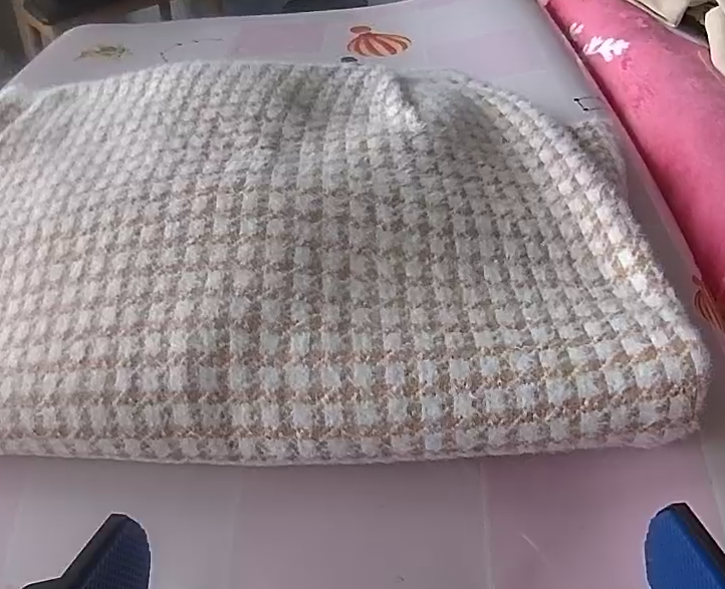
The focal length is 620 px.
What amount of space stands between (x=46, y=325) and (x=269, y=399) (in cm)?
10.6

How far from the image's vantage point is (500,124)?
13.78 inches

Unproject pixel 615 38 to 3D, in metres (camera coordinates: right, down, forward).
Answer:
(0.229, -0.243, 0.505)

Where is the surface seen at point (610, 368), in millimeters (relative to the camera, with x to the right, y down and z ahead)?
(89, 26, 210)

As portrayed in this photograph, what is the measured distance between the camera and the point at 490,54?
1.651 feet

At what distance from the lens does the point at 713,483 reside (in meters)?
0.213

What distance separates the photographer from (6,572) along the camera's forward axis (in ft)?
0.673

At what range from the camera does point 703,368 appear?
0.651 ft

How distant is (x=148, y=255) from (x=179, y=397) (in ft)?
0.220

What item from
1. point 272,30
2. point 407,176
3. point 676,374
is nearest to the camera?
point 676,374

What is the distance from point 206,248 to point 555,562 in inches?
7.32

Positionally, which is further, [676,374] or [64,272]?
[64,272]

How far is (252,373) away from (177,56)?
474mm

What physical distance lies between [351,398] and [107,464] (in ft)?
0.376

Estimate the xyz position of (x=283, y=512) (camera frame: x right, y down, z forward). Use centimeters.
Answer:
(-3.1, 8.4, 22.7)

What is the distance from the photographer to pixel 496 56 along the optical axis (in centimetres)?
49.7

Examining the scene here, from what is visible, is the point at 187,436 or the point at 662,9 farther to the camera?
the point at 662,9

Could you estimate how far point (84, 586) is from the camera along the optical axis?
80 millimetres

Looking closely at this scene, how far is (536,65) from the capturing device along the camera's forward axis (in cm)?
47.3

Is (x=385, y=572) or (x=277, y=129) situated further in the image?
(x=277, y=129)

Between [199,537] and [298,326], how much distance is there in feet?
0.298

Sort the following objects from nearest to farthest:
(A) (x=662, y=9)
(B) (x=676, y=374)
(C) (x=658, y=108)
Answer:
(B) (x=676, y=374), (C) (x=658, y=108), (A) (x=662, y=9)

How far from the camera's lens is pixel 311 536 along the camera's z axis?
0.220 m
